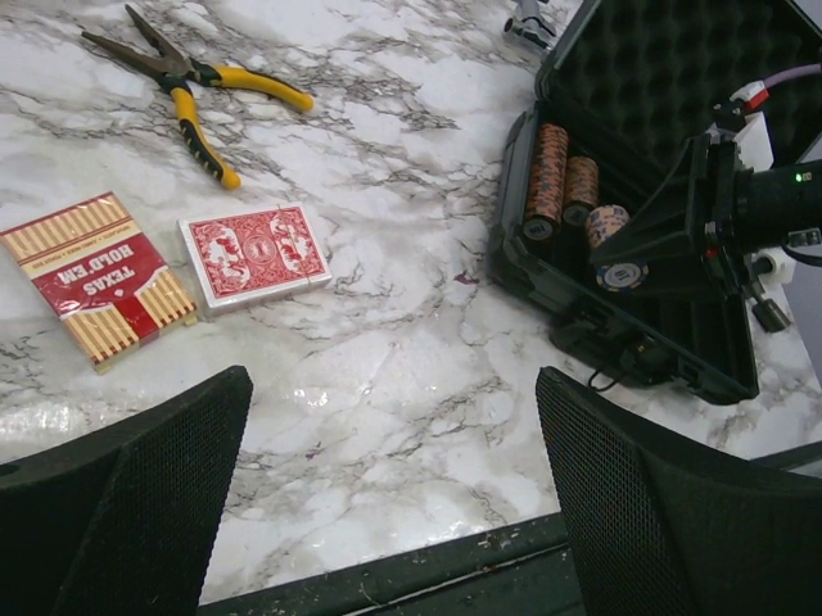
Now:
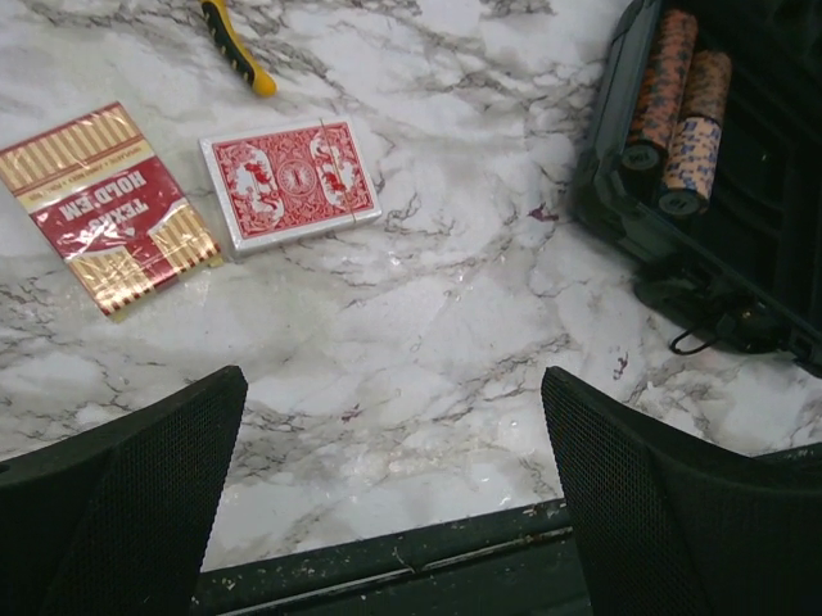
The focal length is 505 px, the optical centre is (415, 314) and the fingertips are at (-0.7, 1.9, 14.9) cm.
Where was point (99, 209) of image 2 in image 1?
[92, 275]
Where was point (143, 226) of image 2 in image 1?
[131, 288]
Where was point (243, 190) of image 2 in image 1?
[215, 259]
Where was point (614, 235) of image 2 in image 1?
[525, 290]
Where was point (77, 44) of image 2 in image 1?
[75, 151]
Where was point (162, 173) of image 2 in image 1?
[147, 246]
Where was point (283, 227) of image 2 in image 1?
[249, 288]
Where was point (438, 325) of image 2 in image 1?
[386, 371]
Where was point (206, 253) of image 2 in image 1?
[184, 310]
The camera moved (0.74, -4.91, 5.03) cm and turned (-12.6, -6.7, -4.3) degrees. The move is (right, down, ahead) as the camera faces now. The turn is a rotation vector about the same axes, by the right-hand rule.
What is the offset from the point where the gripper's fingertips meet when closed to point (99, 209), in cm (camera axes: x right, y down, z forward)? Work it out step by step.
In image 1: (92, 275)
Lens distortion: small
Corrected for the turn = (92, 275) rotated by (12.6, 6.7, 4.3) degrees = (165, 144)
Disparity in x = 165 - 99 = 66 px
Pixels from centre = 165 - 415 = -250 px
Depth = (focal length * move right - pixels from centre * move ahead) / disparity = (505 * 0.74 - (-250) * 5.03) / 66 = (373.7 - (-1257.5)) / 66 = 1631.2 / 66 = 24.7 cm
Right of the camera: about -15.6 cm
Down from the camera: about -5.2 cm
From the fingertips = (right, down, depth) - fingertips = (-15.6, -5.2, 24.7) - (-0.7, 1.9, 14.9) = (-14.9, -7.1, 9.8) cm
Between the fingers? no
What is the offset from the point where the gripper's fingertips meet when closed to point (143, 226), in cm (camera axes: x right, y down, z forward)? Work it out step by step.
In image 1: (131, 288)
Lens distortion: small
Corrected for the turn = (131, 288) rotated by (12.6, 6.7, 4.3) degrees = (202, 159)
Disparity in y = 159 - 226 = -67 px
Pixels from centre = 159 - 314 = -155 px
Depth = (focal length * move down - pixels from centre * move ahead) / disparity = (505 * (-4.91) - (-155) * 5.03) / (-67) = (-2479.55 - (-779.65)) / (-67) = -1699.9 / (-67) = 25.4 cm
Right of the camera = (x - centre x) * depth / focal length = (143 - 415) * 25.4 / 505 = -13.7 cm
Down from the camera = (y - centre y) * depth / focal length = (226 - 314) * 25.4 / 505 = -4.4 cm
From the fingertips = (right, down, depth) - fingertips = (-13.7, -4.4, 25.4) - (-0.7, 1.9, 14.9) = (-13.0, -6.3, 10.5) cm
Between the fingers? no
